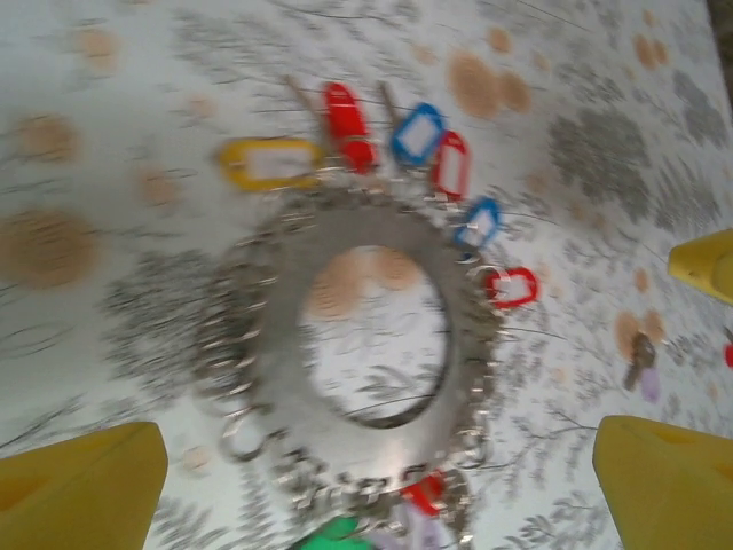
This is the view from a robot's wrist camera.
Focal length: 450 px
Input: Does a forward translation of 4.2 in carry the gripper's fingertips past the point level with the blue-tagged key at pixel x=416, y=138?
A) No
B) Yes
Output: A
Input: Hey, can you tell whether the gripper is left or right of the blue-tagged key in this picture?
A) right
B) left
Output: B
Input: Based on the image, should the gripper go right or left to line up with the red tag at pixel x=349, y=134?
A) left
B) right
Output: A
